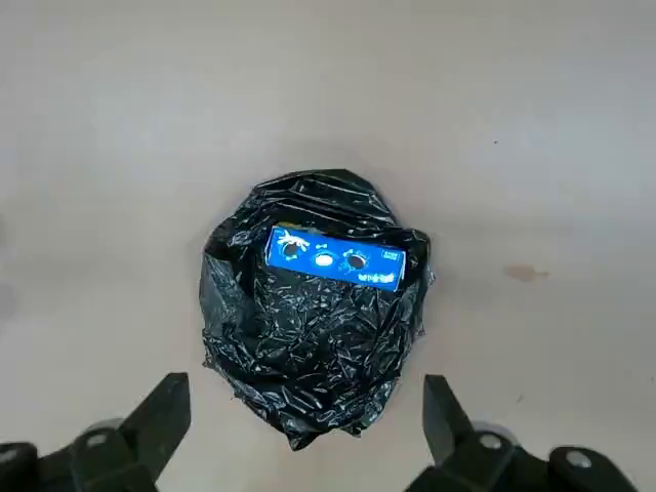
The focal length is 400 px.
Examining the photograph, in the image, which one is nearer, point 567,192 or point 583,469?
point 583,469

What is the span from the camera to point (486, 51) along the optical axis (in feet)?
1.72

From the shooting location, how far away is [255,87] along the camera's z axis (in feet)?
1.75

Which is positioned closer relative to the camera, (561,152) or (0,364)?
(561,152)

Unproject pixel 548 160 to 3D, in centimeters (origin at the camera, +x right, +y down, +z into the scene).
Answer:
(30.5, -12.7, 55.0)

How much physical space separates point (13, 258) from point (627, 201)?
89.5cm

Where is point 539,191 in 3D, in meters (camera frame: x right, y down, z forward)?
(0.296, -0.086, 0.559)

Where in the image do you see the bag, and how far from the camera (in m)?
(308, 338), 0.594 m

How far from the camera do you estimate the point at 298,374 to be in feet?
1.98

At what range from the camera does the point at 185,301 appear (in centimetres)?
59.2

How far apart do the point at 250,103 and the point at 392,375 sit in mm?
424

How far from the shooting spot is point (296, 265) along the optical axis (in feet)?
1.69

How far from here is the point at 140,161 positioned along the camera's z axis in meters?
0.55

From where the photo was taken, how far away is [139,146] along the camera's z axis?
548 millimetres

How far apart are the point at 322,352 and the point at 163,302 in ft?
0.82

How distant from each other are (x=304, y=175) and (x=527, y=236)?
13.00 inches

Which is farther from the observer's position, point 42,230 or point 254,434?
point 254,434

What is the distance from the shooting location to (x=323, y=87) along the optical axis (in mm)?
532
